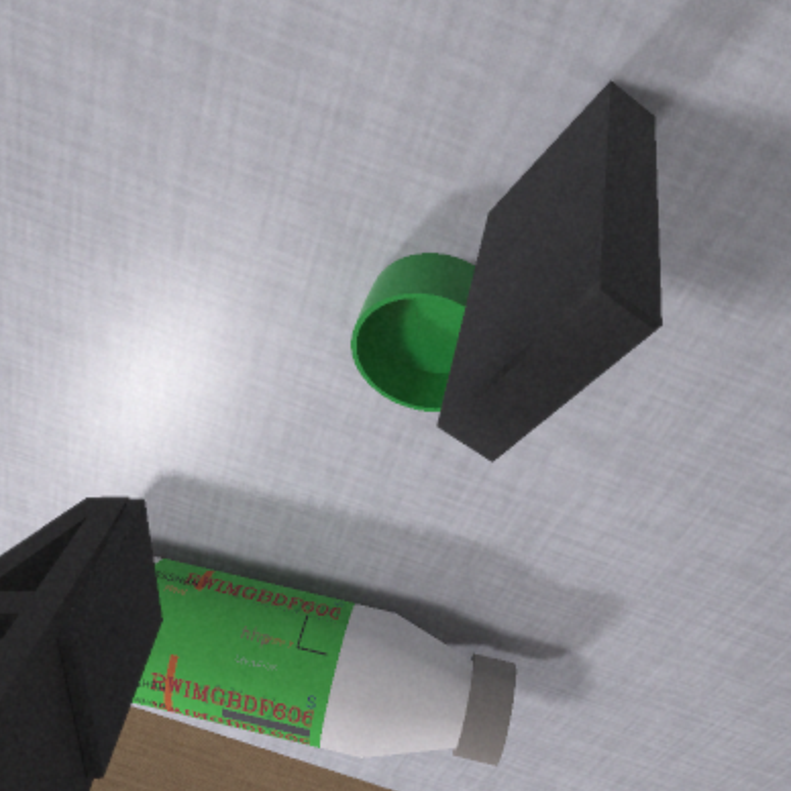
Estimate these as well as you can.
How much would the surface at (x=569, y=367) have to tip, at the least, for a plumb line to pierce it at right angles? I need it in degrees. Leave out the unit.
0
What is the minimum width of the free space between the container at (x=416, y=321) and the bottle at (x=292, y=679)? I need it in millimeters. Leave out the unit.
91
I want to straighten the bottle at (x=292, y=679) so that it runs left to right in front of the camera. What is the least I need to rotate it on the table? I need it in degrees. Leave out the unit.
7
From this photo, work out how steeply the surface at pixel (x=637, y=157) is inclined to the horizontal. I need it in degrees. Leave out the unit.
90
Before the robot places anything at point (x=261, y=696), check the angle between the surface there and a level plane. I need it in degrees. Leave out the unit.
31
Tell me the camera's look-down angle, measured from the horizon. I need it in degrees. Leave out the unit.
46
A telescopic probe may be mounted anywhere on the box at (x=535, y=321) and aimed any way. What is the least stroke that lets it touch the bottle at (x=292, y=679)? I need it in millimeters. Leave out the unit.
133
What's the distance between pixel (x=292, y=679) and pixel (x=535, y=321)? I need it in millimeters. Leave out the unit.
169
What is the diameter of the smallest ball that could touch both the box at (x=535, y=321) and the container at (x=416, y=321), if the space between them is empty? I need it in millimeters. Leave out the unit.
12
